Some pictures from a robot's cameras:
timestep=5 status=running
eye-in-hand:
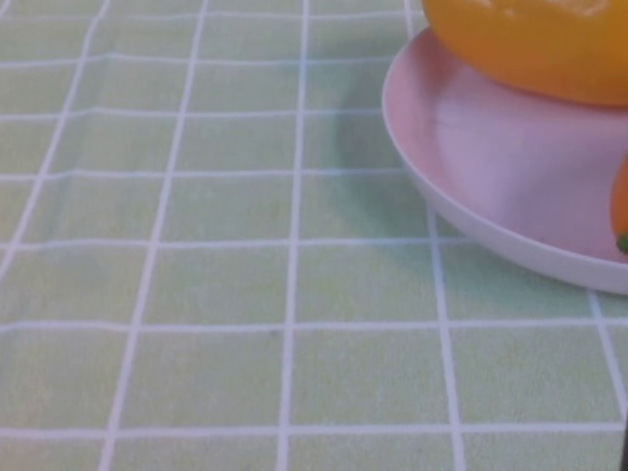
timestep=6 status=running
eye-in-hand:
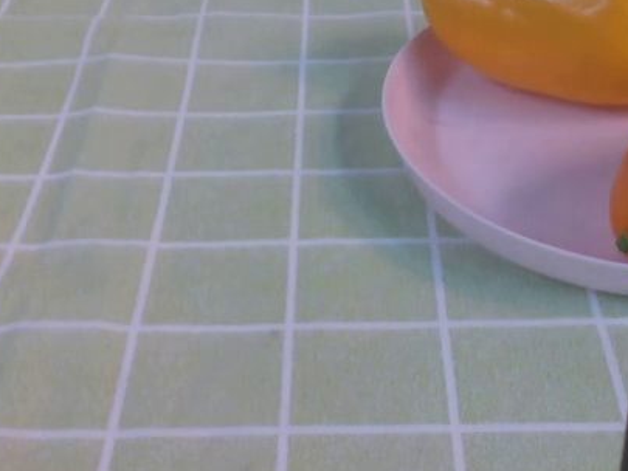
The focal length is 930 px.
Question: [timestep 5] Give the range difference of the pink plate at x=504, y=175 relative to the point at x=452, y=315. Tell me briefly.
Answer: Close to 51mm.

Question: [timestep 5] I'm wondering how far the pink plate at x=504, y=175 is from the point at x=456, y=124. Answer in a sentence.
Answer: That's roughly 37mm.

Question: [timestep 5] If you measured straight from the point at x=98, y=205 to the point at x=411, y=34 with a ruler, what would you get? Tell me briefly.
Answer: Straight line: 170mm.

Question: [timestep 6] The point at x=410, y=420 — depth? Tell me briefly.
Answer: Roughly 261mm from the viewpoint.

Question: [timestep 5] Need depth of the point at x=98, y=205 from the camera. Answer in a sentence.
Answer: The depth is 343mm.

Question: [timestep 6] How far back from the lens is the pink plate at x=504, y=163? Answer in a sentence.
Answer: The camera is 348mm from the pink plate at x=504, y=163.

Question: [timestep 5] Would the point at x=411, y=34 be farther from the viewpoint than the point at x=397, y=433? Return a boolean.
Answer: True

